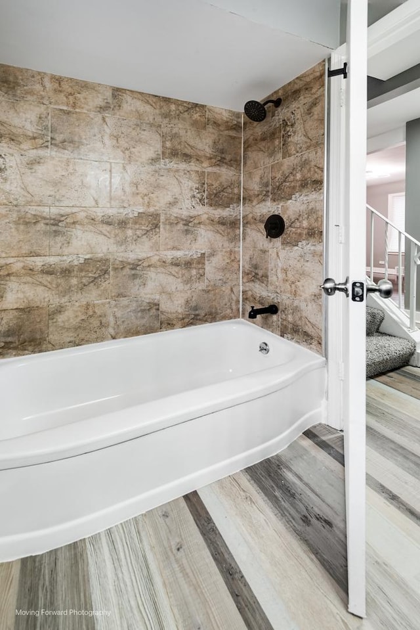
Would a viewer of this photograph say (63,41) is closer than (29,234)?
Yes

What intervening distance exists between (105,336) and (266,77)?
1.97 meters

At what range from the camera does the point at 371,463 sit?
1.77 meters

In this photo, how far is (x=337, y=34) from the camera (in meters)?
1.83

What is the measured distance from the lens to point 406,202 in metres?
4.33

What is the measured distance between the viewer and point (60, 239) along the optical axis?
2.17 meters

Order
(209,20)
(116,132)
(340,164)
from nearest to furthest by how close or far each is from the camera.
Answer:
1. (209,20)
2. (340,164)
3. (116,132)

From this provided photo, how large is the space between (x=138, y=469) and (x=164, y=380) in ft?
3.30

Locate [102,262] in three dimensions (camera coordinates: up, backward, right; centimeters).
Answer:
(35, -231, -72)

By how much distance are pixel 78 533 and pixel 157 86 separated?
251cm

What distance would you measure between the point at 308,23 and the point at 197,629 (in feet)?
8.44

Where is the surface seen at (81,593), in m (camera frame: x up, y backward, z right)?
(-0.91, -1.12, -0.42)

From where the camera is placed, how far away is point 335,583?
1.15 m

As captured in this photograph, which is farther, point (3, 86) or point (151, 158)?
point (151, 158)

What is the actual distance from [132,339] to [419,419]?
195cm

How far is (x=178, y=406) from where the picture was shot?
150cm

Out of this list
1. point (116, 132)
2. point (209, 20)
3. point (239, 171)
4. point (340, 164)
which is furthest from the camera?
point (239, 171)

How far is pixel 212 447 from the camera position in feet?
5.29

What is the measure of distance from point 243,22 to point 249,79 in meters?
0.57

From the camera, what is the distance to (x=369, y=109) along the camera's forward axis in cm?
350

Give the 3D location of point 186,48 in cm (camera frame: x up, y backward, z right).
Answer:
(142, -183, -12)

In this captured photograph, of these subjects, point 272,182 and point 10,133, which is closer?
point 10,133

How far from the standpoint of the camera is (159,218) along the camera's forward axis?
8.04 ft
